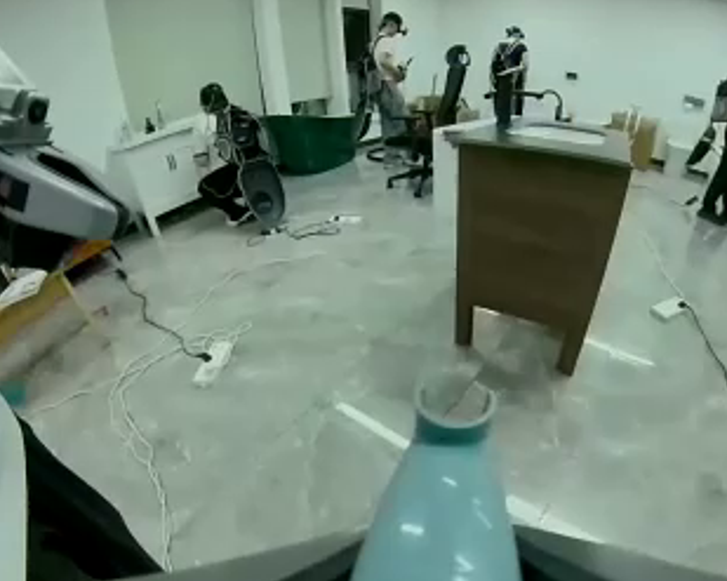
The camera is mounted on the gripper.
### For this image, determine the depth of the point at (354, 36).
4.61 m

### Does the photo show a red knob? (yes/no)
No

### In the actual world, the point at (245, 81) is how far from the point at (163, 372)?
3.65 m

